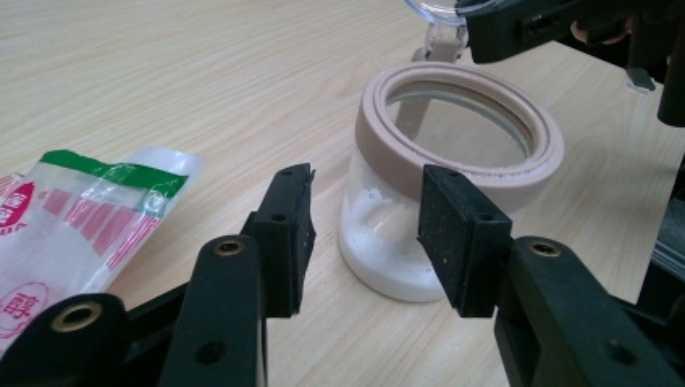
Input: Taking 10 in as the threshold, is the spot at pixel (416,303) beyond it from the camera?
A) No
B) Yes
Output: A) No
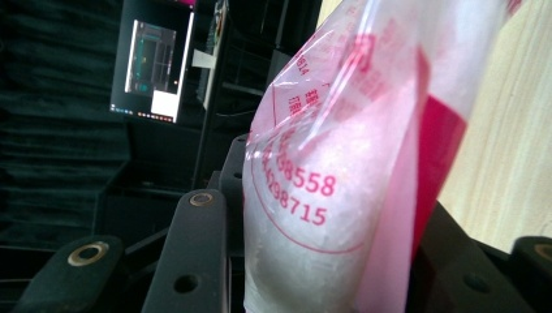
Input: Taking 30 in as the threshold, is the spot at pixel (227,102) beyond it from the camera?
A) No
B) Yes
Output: B) Yes
